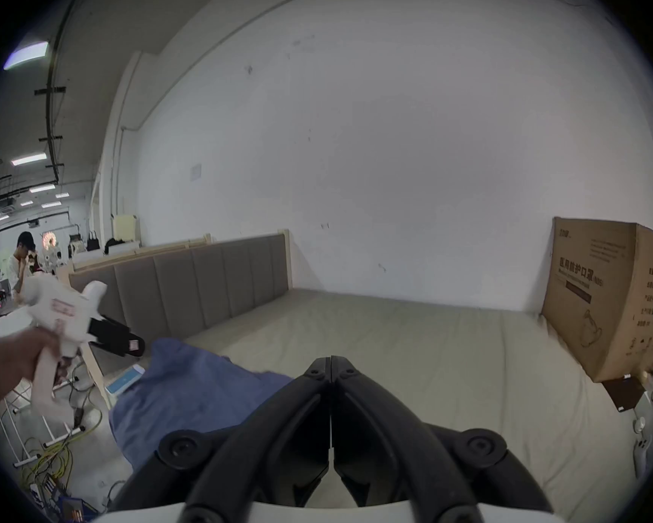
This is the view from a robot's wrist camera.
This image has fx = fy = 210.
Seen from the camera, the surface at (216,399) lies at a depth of 420 millimetres.
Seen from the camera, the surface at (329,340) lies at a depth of 721 millimetres.
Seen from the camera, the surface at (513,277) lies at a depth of 795 millimetres.
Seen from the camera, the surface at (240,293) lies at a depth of 985 millimetres.
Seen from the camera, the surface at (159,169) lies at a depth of 2195 millimetres.
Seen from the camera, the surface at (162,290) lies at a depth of 632 millimetres.
